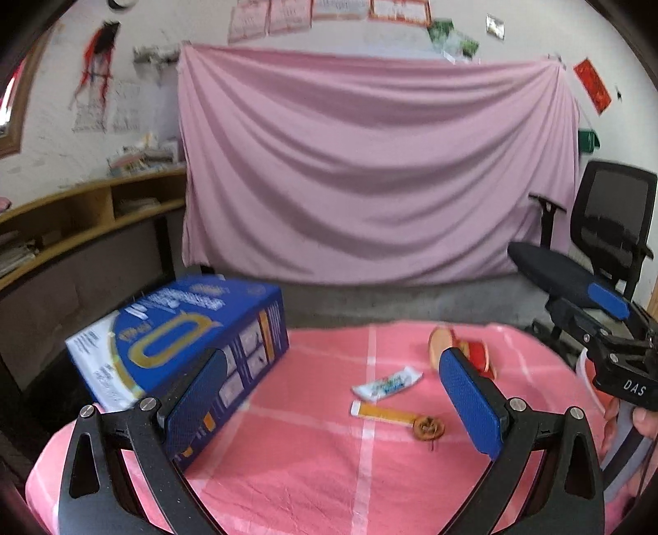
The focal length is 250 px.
<question>Say the depth of the pink checked tablecloth near (313, 465).</question>
<answer>13.0 cm</answer>
<question>Say how far the yellow strip wrapper near (385, 412) is from the large blue box near (185, 342).</question>
<answer>15.6 cm</answer>
<question>Pixel (345, 331) and the white candy wrapper near (387, 384): which one is nearer to the camera?</question>
<answer>the white candy wrapper near (387, 384)</answer>
<question>Which is further into the scene, the large blue box near (185, 342) or the yellow strip wrapper near (385, 412)?</question>
<answer>the yellow strip wrapper</answer>
